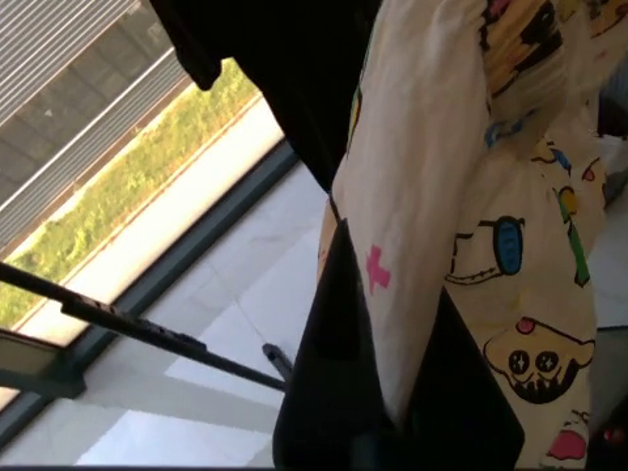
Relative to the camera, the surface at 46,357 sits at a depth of one hundred thirteen centimetres.
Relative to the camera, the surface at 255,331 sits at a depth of one hundred eight centimetres.
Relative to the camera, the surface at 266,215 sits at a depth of one hundred twenty-two centimetres.
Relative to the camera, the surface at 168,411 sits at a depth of one hundred seven centimetres.
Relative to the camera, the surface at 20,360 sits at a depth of one hundred six centimetres.
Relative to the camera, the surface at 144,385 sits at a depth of one hundred twelve centimetres.
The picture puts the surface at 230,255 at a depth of one hundred twenty-one centimetres.
